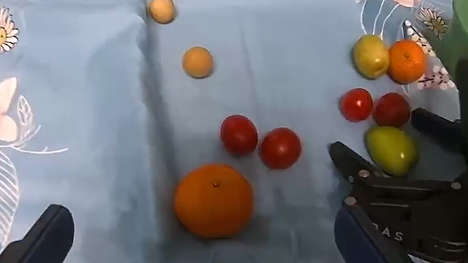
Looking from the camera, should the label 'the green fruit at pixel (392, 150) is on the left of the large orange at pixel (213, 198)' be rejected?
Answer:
Yes.
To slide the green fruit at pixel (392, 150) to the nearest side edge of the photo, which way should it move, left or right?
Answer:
Right.
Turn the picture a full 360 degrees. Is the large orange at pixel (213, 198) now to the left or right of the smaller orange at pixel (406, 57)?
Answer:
Left.
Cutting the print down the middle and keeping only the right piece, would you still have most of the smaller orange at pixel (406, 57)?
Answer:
Yes.
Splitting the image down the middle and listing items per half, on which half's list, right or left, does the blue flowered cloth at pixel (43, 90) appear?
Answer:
Left.
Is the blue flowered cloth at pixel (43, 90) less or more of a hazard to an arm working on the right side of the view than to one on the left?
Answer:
Less.
